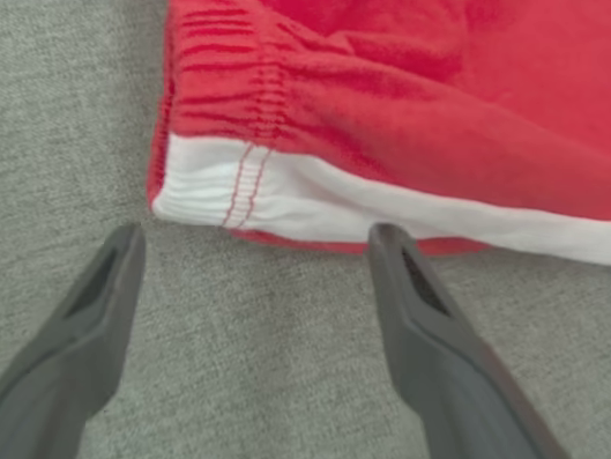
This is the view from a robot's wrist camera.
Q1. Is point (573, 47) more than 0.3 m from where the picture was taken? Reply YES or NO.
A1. NO.

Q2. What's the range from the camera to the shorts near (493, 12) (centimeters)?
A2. 16.3 cm.

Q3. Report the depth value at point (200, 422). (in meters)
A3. 0.120 m.

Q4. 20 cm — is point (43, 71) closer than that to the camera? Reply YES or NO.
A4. YES.

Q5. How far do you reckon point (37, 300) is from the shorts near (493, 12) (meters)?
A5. 0.143 m.

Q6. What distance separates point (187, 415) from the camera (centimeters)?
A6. 12.0 cm.

